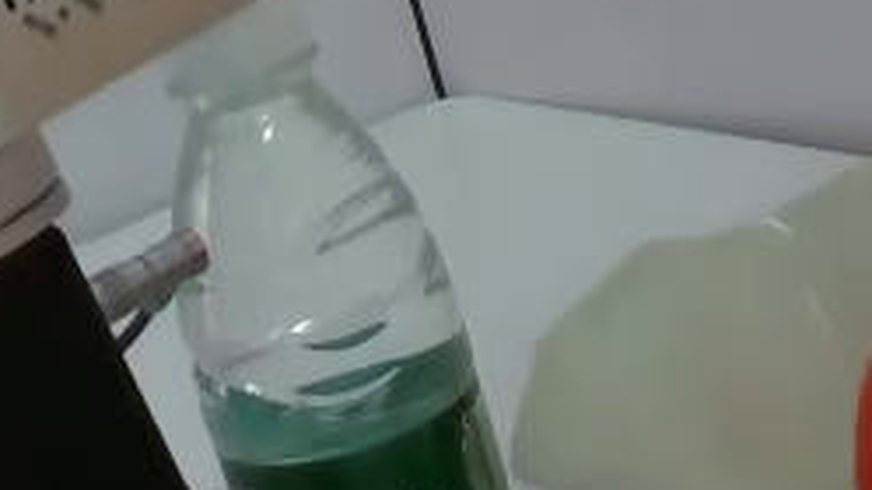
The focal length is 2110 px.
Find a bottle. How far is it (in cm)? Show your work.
Location: (327, 337)
Edge pixels: (215, 439), (471, 366)
Size in pixels = √((471 - 215)² + (439 - 366)²) = 266 px
Actual size ≈ 5.6 cm
Depth = focal length × actual size / size in pixels = 2110 × 5.6 / 266 = 44.4 cm
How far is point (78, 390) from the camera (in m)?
0.35
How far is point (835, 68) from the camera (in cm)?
77.2
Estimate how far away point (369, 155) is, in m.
0.45
